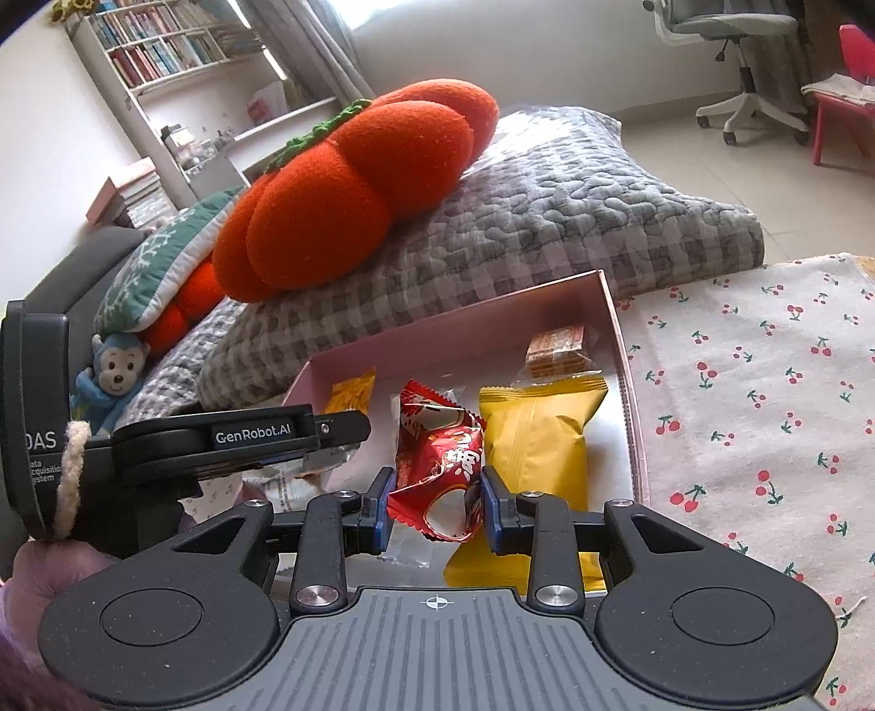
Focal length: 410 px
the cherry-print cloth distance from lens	18 cm
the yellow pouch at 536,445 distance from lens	18 cm
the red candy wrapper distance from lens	13 cm
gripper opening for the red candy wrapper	3 cm
